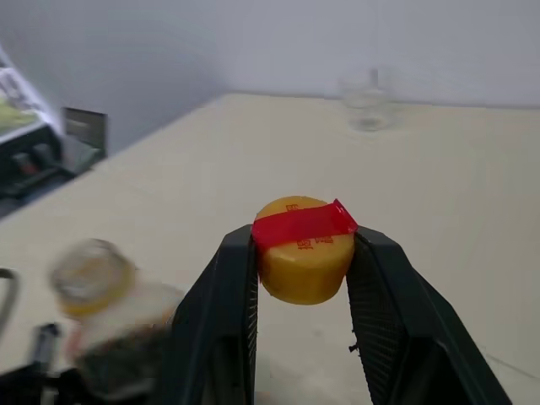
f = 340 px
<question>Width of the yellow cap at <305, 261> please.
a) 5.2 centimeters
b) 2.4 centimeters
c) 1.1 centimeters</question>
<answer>b</answer>
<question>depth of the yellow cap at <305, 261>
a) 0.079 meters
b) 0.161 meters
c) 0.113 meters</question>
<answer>a</answer>
